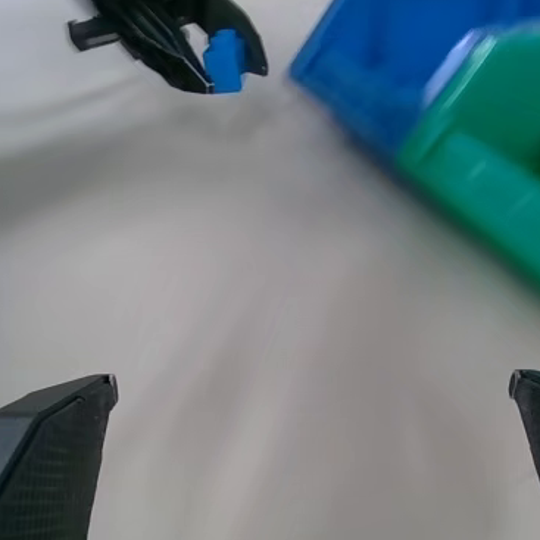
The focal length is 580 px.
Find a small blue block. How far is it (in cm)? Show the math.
Pixel: (224, 59)
Opposite edges: (203, 61), (244, 61)
Apparent size = 244 - 203 = 41 px
Real size ≈ 2.2 cm
Distance = focal length * real size / apparent size = 580 * 2.2 / 41 = 31.1 cm
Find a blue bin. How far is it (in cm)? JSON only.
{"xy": [383, 50], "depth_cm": 35.2}
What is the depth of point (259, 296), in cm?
24.7
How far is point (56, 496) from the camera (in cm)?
7.3
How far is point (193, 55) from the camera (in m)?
0.307
